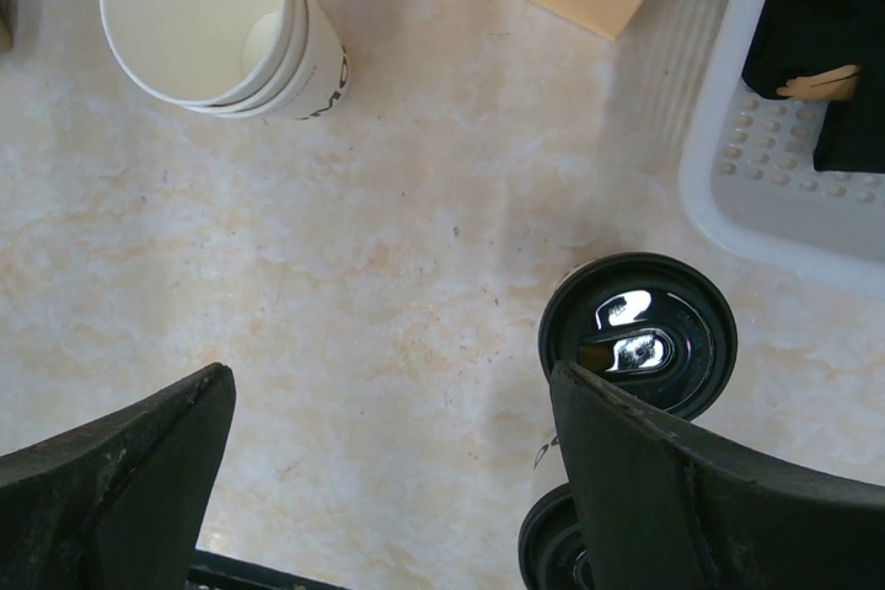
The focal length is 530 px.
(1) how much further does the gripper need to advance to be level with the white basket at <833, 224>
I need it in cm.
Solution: approx. 16.3 cm
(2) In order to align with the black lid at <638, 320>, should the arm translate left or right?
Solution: right
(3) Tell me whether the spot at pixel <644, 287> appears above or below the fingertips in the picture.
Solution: above
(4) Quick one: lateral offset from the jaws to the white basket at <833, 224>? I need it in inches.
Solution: right 10.6 in
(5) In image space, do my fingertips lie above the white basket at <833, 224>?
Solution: no
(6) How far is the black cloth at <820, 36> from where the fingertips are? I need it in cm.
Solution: approx. 28.6 cm
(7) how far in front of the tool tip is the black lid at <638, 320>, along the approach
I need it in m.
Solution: approx. 0.066 m
